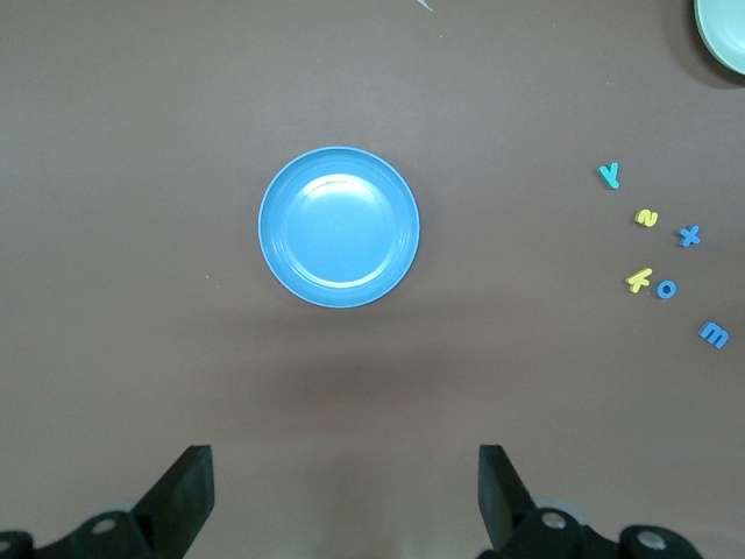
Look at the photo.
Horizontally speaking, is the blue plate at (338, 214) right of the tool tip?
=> No
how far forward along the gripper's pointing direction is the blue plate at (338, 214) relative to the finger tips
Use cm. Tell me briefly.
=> Approximately 41.5 centimeters.
